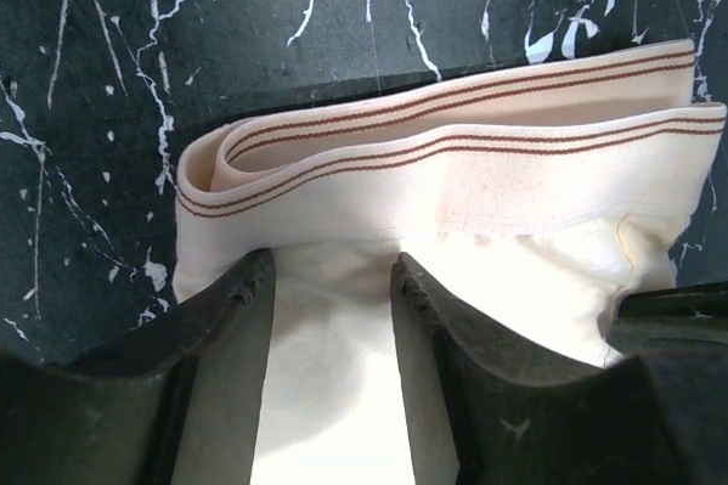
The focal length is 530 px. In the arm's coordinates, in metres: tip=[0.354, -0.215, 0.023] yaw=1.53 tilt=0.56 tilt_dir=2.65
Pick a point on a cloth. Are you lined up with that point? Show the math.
Cloth: pixel (520, 174)
Spot straight below the gripper: (329, 260)
Offset right in the image ≈ 0.051 m
Offset up in the image ≈ 0.025 m
Image right, in the arm's axes = (cos(yaw), sin(yaw)) = (cos(1.53), sin(1.53)) = (0.041, 0.999)
Image up, in the arm's axes = (-sin(yaw), cos(yaw)) = (-0.999, 0.041)
Move = offset right × image right + offset up × image up = 0.051 × (0.041, 0.999) + 0.025 × (-0.999, 0.041) = (-0.023, 0.052) m
Target = tip + move = (0.354, -0.215) + (-0.023, 0.052) = (0.331, -0.163) m
Length of the move = √((-0.023)² + 0.052²) = 0.057 m
Lined up (within 0.02 m)? 0.057 ≥ 0.02, so no
